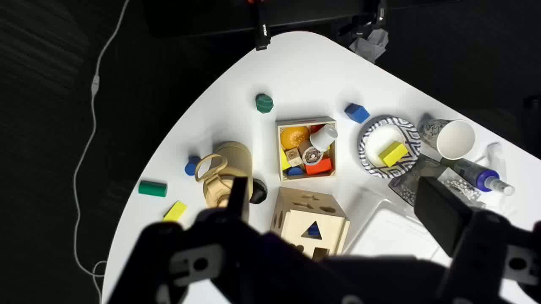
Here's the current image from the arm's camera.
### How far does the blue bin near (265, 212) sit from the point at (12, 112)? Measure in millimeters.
No blue bin in view, so I can't say.

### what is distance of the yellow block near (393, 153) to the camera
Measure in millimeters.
Approx. 753 mm.

